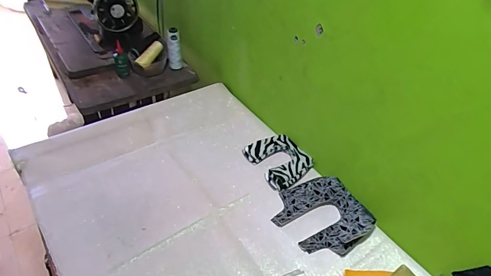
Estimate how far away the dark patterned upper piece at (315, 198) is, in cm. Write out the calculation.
Opposite edges: (286, 189), (347, 253)
Real size: about 19.5 cm
Apparent size = sqrt((347 - 286)^2 + (253 - 189)^2) = 88 px
Focal length: about 350 px
Depth = focal length * real size / apparent size = 350 * 19.5 / 88 = 77.6 cm
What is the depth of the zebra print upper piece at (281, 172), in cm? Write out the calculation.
Opposite edges: (256, 140), (295, 184)
Real size: about 14.8 cm
Apparent size = sqrt((295 - 256)^2 + (184 - 140)^2) = 59 px
Depth = focal length * real size / apparent size = 350 * 14.8 / 59 = 87.8 cm
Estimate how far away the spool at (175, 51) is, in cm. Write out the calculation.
Opposite edges: (171, 27), (176, 70)
Real size: about 14.4 cm
Apparent size = sqrt((176 - 171)^2 + (70 - 27)^2) = 43 px
Depth = focal length * real size / apparent size = 350 * 14.4 / 43 = 117.2 cm
